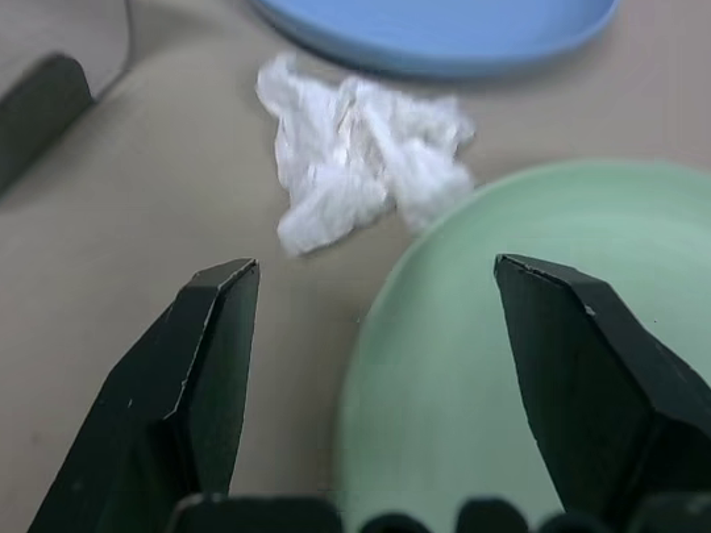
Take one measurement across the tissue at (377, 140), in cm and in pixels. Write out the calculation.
Real size ≈ 7.2 cm
Opposite edges: (276, 156), (472, 127)
Size in the image = √((472 - 276)² + (156 - 127)²) = 198 px
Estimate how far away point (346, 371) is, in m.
0.134
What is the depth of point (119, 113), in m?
0.184
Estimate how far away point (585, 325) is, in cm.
7.2
